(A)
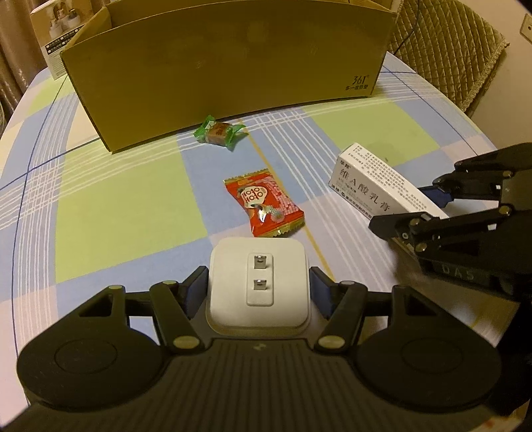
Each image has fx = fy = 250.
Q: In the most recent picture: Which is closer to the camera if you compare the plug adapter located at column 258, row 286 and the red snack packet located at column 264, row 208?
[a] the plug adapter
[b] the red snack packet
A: a
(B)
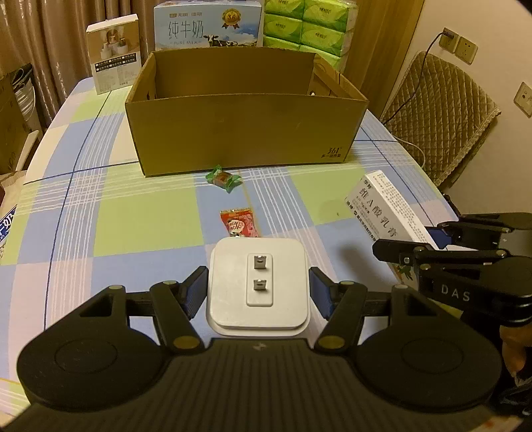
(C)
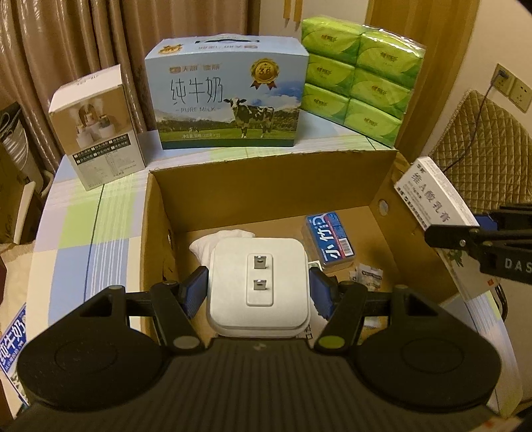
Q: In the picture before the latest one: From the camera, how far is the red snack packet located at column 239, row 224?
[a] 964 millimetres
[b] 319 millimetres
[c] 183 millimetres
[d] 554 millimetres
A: b
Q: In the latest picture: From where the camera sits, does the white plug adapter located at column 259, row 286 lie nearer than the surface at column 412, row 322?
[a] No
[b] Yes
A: a
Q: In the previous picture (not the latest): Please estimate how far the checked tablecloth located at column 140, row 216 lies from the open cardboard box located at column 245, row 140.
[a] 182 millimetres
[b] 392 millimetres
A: a
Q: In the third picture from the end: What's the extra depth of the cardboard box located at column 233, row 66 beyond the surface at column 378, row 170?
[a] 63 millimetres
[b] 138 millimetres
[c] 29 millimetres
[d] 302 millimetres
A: c
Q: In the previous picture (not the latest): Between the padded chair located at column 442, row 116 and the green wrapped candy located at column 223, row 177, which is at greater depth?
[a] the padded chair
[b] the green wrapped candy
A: a
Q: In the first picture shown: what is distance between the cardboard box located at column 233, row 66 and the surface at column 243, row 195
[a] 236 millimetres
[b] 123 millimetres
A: b
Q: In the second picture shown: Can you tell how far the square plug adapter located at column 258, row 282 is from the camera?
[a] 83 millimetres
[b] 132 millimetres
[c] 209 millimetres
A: b
